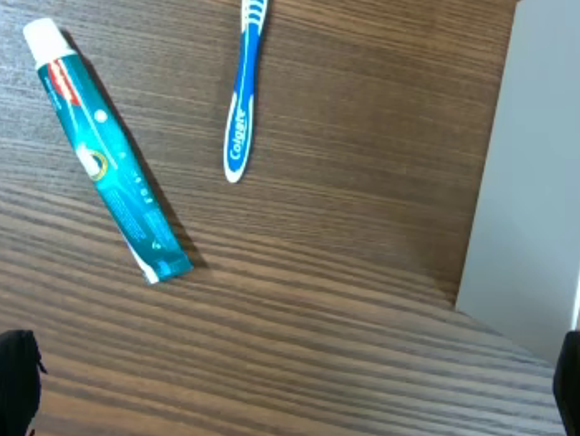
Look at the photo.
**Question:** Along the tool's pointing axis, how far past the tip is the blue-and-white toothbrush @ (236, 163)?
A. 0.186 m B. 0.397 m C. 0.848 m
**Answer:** A

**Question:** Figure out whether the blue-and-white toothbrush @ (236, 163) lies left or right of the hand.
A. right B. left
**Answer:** B

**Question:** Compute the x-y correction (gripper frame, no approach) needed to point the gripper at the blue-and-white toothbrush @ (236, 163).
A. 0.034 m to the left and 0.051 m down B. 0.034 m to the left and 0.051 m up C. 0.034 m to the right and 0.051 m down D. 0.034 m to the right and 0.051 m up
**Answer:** A

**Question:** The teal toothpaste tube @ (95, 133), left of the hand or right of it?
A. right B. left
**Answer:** B

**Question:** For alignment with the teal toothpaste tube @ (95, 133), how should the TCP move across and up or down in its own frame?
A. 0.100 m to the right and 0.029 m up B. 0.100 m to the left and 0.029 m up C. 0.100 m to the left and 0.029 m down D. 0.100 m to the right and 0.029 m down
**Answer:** C

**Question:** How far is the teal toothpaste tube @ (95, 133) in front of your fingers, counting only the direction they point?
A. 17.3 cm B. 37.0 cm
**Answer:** A

